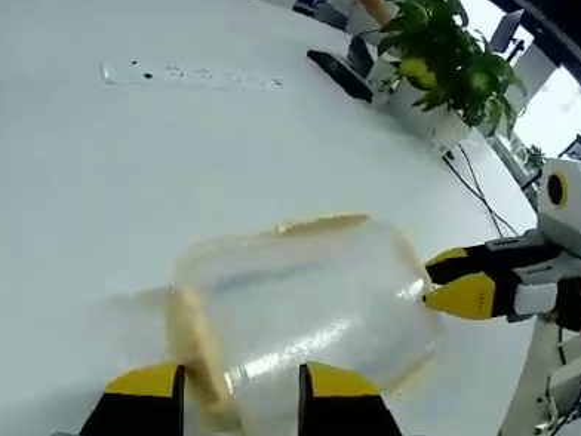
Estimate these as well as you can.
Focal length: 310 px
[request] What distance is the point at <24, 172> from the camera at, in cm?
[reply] 17.2 cm
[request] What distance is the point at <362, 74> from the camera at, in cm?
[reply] 72.2 cm
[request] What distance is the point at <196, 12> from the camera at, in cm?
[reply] 52.3 cm
